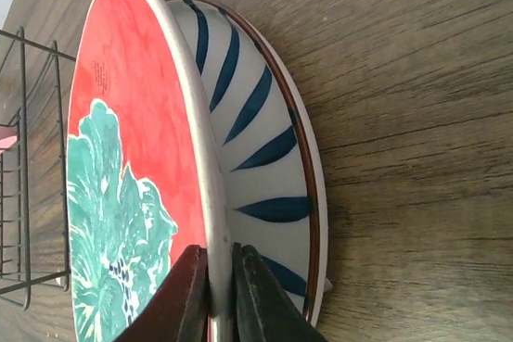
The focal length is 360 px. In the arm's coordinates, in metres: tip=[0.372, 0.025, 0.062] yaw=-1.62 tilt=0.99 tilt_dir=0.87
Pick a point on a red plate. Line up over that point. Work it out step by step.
Red plate: pixel (128, 193)
Going straight down, the gripper lands at: (306, 248)
Error right in the picture ≈ -0.116 m
Error up in the picture ≈ 0.012 m
Picture right, in the arm's axes = (cos(yaw), sin(yaw)) = (cos(-1.62), sin(-1.62)) = (-0.049, -0.999)
Picture up, in the arm's axes = (-sin(yaw), cos(yaw)) = (0.999, -0.049)
Move = error right × picture right + error up × picture up = -0.116 × (-0.049, -0.999) + 0.012 × (0.999, -0.049) = (0.018, 0.115) m
New position = tip + move = (0.372, 0.025) + (0.018, 0.115) = (0.390, 0.140) m
Distance to move = √(0.018² + 0.115²) = 0.116 m
Lined up already (within 0.02 m)? 0.116 ≥ 0.02, so no
